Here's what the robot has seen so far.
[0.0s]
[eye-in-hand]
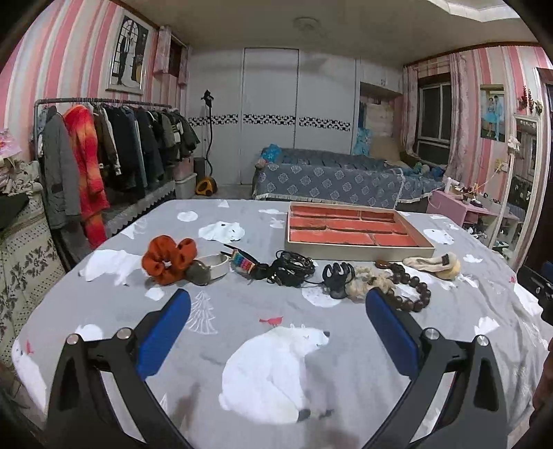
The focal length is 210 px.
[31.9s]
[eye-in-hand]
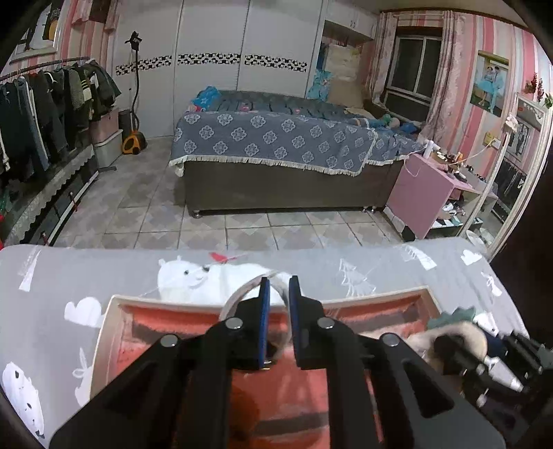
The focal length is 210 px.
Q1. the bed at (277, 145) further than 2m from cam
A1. No

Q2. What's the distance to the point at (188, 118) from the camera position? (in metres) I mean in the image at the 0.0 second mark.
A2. 3.19m

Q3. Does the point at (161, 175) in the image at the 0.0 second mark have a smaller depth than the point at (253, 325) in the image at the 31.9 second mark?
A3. No

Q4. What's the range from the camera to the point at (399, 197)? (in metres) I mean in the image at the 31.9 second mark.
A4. 1.59m

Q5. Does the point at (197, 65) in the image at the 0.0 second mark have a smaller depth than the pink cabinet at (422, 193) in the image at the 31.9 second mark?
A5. No

